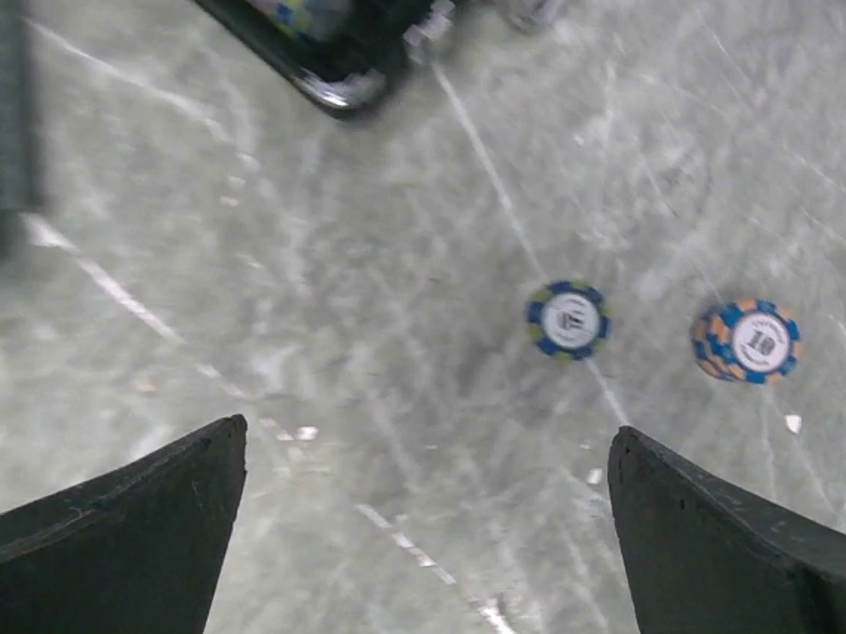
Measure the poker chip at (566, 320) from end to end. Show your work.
True size ~ 4.1 cm
Edge pixels: (526, 320), (609, 320)
Size in the image = 609 - 526 = 83 px
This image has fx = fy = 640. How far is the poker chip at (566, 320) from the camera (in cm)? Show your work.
Depth = focal length * true size / size in the image = 640 * 4.1 / 83 = 31.6 cm
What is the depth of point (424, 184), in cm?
32.4
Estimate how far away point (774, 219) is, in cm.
33.2
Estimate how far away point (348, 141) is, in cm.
32.4
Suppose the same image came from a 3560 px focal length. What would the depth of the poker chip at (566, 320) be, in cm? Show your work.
Depth = focal length * true size / size in the image = 3560 * 4.1 / 83 = 175.9 cm
